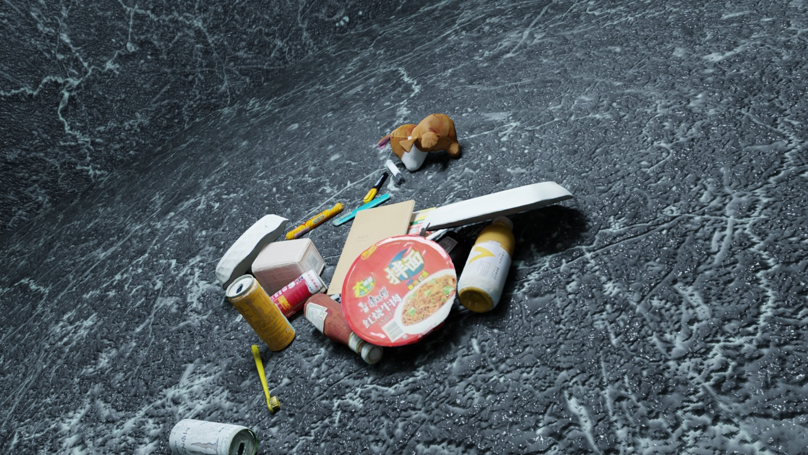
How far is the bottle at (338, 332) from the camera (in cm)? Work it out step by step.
Endpoints: (309, 298), (377, 362)
Actual size ≈ 15.8 cm
Apparent size = √((377 - 309)² + (362 - 298)²) = 93 px
Focal length ≈ 580 px
Depth = focal length · actual size / apparent size = 580 · 15.8 / 93 = 98.5 cm
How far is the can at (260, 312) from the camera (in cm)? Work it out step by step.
Endpoints: (235, 279), (288, 344)
Actual size ≈ 15.2 cm
Apparent size = √((288 - 235)² + (344 - 279)²) = 84 px
Depth = focal length · actual size / apparent size = 580 · 15.2 / 84 = 105.0 cm
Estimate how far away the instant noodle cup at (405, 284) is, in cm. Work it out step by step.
Endpoints: (340, 292), (456, 292)
Actual size ≈ 18.6 cm
Apparent size = 456 - 340 = 116 px
Depth = focal length · actual size / apparent size = 580 · 18.6 / 116 = 93.0 cm
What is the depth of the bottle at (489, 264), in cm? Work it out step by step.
Endpoints: (503, 216), (472, 311)
Actual size ≈ 16.2 cm
Apparent size = √((503 - 472)² + (311 - 216)²) = 100 px
Depth = focal length · actual size / apparent size = 580 · 16.2 / 100 = 94.0 cm
